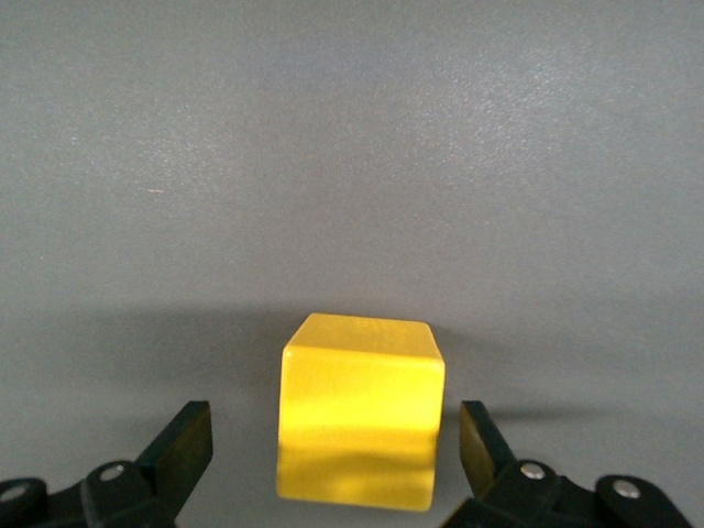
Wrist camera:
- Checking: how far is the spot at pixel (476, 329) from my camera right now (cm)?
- 17.5 cm
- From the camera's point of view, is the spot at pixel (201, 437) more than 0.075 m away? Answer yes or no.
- yes
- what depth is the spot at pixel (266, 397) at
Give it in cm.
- 18.1 cm
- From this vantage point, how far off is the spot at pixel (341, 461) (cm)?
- 12.5 cm
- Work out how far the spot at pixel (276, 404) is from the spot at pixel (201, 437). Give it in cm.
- 4.2 cm
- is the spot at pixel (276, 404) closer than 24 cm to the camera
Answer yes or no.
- yes
